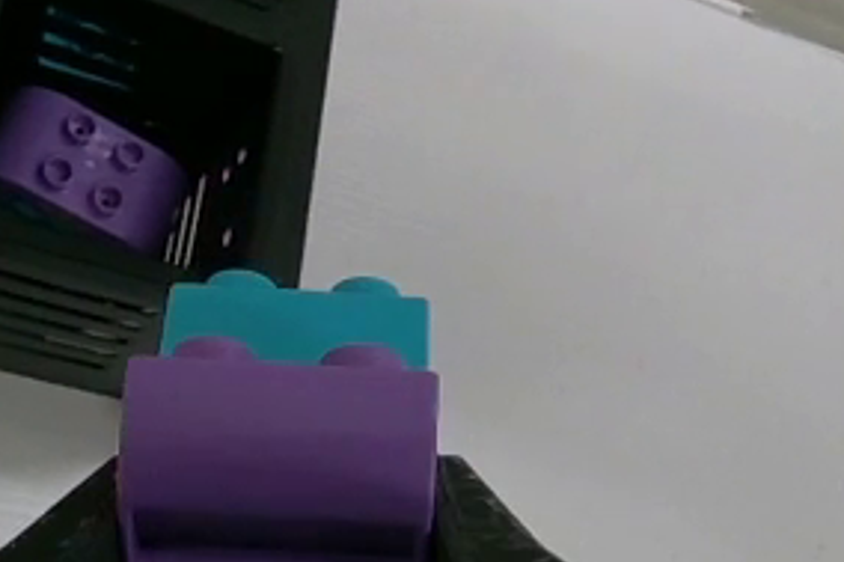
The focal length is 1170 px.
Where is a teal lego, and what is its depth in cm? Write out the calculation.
Location: (295, 322)
Edges: (169, 312), (427, 324)
Apparent span = √((427 - 169)² + (324 - 312)²) = 258 px
Actual span ≈ 3.0 cm
Depth = focal length × actual span / apparent span = 1170 × 3.0 / 258 = 13.6 cm
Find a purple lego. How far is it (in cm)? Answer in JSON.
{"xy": [52, 150], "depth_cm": 33.5}
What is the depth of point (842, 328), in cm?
59.5
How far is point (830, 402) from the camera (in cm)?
57.4
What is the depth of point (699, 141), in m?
0.592
